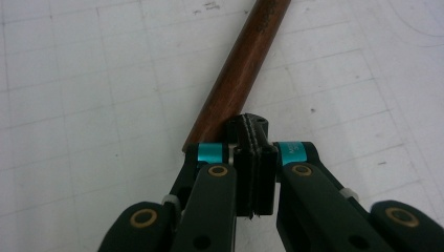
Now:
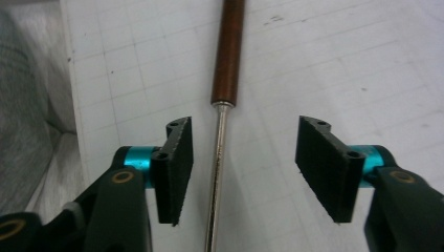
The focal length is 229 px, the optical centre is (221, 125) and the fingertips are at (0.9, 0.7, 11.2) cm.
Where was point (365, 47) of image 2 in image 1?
[321, 54]
